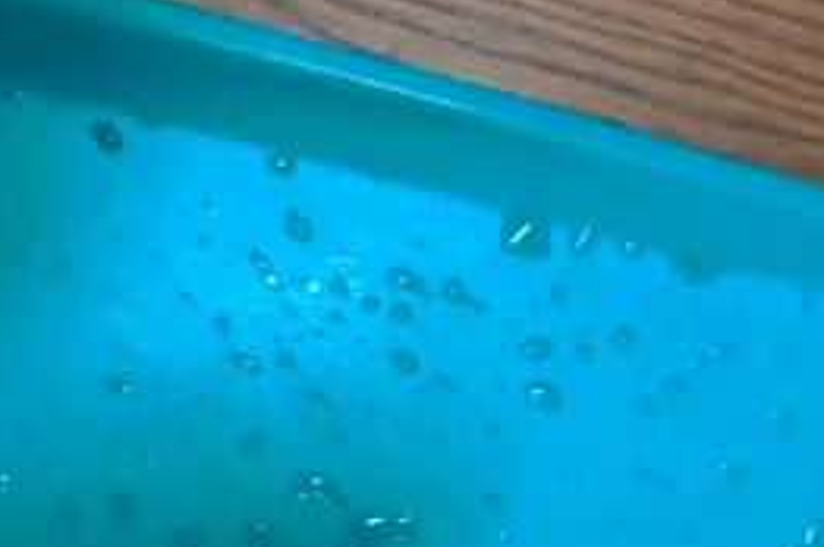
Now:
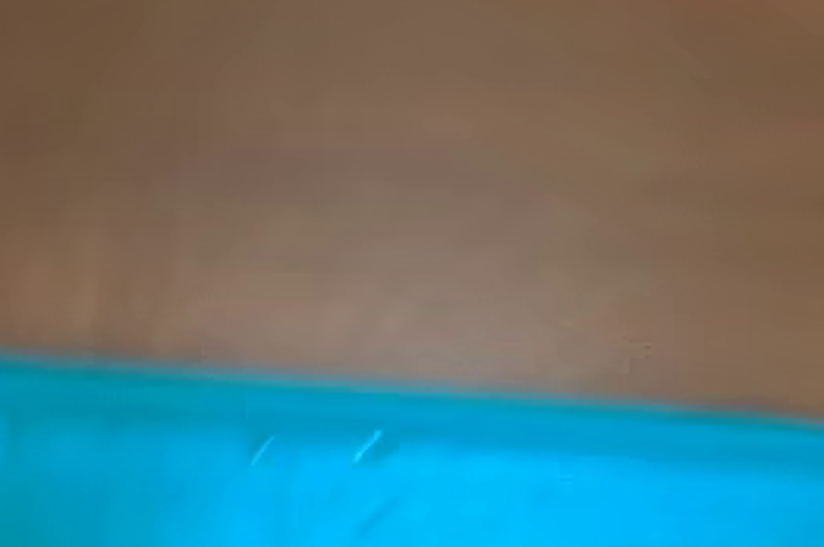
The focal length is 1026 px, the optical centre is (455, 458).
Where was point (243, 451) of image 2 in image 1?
[489, 232]
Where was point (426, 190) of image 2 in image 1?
out of view
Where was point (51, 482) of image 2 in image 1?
[153, 239]
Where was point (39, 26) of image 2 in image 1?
out of view
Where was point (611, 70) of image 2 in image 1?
out of view
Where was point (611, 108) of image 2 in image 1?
out of view
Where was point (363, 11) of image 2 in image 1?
out of view
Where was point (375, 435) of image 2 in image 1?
[701, 241]
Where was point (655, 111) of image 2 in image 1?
out of view
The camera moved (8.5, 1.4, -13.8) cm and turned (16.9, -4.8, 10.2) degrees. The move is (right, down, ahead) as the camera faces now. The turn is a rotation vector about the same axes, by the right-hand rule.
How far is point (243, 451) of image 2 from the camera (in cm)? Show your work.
In image 1: (489, 232)
Lens distortion: small
Without the rotation = (489, 232) rotated by (-16.9, 4.8, -10.2) degrees = (561, 527)
Shift in x = 561 - 243 = 318 px
Pixels from centre = 561 - 455 = 106 px
Depth = (focal length * move right - pixels from centre * move ahead) / shift = (1026 * 8.5 - 106 * (-13.8)) / 318 = (8721 - (-1462.8)) / 318 = 10183.8 / 318 = 32.0 cm
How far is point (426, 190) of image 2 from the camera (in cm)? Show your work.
In image 1: out of view, so can't triangulate
Depth ~ 35.6 cm
